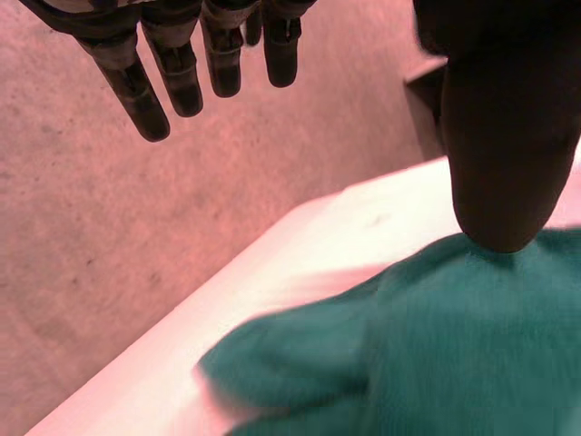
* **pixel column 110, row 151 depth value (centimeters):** 68.7
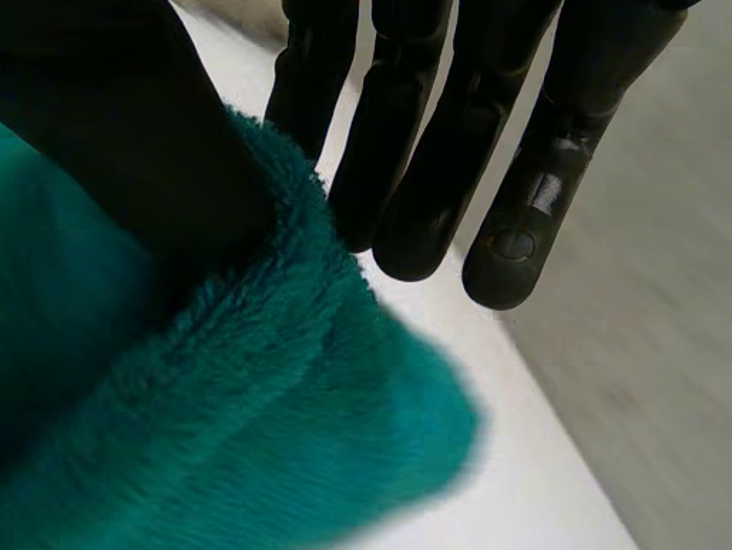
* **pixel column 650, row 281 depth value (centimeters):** 62.6
